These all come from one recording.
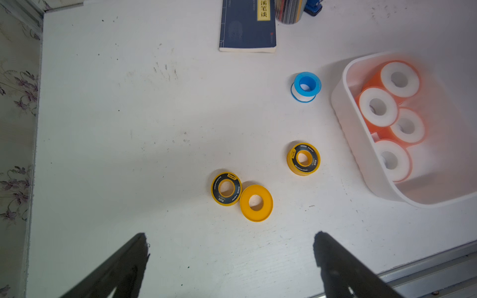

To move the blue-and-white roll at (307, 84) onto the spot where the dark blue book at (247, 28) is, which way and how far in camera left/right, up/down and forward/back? Left: 124 mm, up: 136 mm, forward: 37 mm
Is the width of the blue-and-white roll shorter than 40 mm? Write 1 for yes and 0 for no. 0
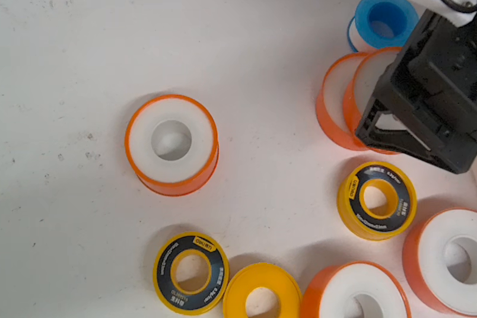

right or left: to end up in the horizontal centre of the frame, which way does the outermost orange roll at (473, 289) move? Left
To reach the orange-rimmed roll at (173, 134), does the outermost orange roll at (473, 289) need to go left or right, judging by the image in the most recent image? Left
